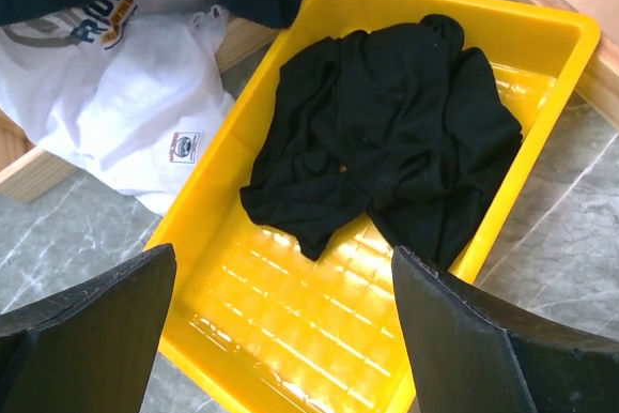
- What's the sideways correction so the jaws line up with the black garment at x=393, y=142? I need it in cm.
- Just about 8.3 cm to the right.
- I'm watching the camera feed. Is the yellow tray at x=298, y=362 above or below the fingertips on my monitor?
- The yellow tray at x=298, y=362 appears below the fingertips in the photo.
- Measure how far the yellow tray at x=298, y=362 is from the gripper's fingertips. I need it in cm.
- It's 22.9 cm.
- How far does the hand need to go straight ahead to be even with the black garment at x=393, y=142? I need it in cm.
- 17.5 cm from the fingertips.
